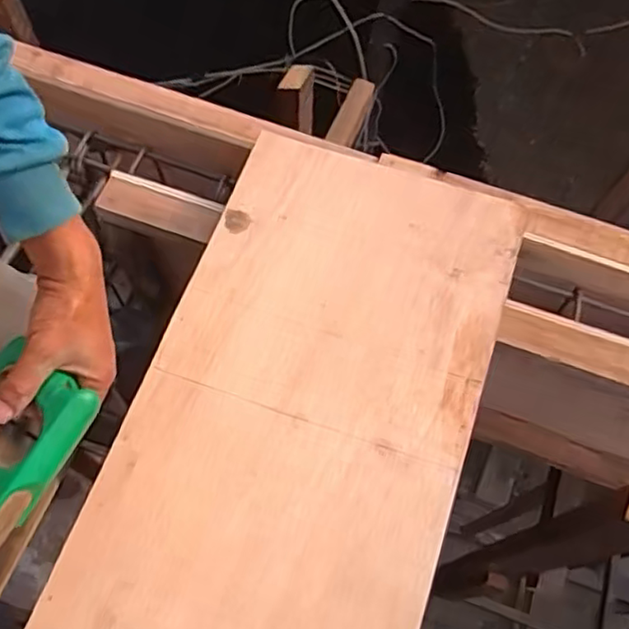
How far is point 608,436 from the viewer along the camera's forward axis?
1.170 metres

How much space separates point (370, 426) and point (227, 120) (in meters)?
0.561

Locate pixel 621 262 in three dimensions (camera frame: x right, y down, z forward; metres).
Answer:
(0.453, -0.075, 0.973)

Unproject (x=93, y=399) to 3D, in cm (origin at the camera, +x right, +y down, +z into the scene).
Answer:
(-16.3, 6.3, 46.1)

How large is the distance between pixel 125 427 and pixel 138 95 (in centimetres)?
58.4

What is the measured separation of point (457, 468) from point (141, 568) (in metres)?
0.385

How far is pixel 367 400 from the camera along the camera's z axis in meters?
0.795

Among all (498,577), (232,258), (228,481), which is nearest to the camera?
(228,481)

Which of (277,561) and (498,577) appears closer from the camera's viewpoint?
(277,561)

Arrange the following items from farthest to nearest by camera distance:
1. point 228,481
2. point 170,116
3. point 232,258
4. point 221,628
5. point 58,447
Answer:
point 170,116, point 232,258, point 228,481, point 221,628, point 58,447

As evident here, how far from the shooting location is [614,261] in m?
0.973

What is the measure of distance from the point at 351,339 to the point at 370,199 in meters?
0.210

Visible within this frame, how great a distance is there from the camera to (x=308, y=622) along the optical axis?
2.201 feet

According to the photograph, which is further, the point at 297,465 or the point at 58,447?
the point at 297,465

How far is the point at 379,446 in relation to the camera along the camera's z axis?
76.7 cm

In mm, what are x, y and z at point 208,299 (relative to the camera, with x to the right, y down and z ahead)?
(-143, -19, 853)

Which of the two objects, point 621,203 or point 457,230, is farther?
point 621,203

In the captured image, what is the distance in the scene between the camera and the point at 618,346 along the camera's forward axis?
0.908 meters

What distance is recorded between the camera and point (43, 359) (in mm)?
457

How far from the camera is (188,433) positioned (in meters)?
0.767

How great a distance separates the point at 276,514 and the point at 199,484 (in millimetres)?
98

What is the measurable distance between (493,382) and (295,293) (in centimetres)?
47.9

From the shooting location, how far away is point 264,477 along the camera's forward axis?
0.746m
